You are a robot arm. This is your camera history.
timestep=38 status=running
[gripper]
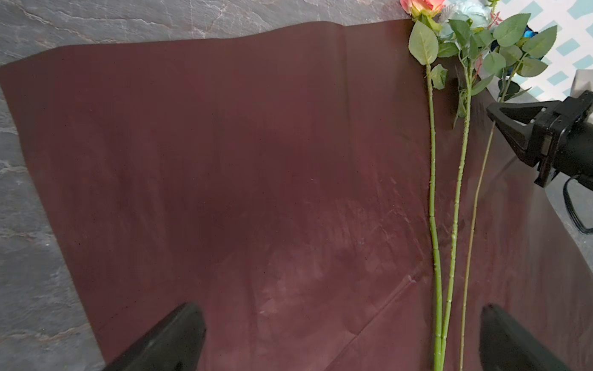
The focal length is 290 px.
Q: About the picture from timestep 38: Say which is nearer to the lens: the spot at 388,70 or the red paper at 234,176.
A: The red paper at 234,176.
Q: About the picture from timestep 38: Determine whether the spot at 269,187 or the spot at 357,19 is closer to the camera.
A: The spot at 269,187.
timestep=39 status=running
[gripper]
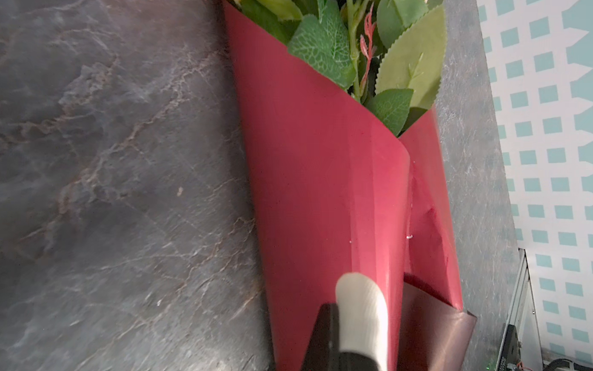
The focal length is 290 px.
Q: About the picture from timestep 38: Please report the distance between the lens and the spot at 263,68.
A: ~27.9 cm.
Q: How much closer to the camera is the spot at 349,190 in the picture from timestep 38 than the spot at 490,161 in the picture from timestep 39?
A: 20.2 cm.
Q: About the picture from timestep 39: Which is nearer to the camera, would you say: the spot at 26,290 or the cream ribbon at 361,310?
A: The cream ribbon at 361,310.
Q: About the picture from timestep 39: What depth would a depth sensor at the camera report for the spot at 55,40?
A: ~11.5 cm.
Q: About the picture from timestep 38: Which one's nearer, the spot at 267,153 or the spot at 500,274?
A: The spot at 267,153.
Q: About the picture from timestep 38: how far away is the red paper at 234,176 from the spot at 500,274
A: ~32.6 cm.
